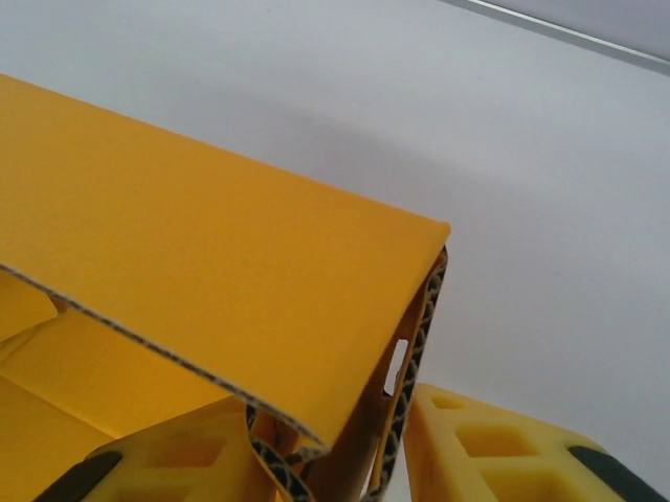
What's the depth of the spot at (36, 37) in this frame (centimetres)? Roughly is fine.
37 cm
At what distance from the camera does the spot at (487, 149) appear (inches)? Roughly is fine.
13 in
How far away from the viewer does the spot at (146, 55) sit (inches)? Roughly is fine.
14 in
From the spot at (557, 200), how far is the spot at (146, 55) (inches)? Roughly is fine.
15 in
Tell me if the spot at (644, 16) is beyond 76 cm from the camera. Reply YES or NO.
NO
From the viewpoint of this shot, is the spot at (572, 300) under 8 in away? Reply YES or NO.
NO
